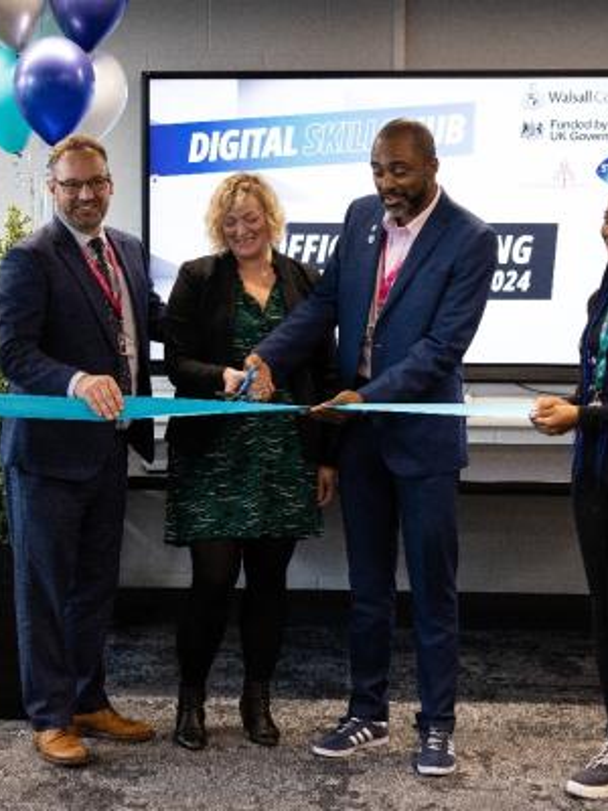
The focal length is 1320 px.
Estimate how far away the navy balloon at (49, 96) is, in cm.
441.8
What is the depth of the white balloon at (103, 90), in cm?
485.2
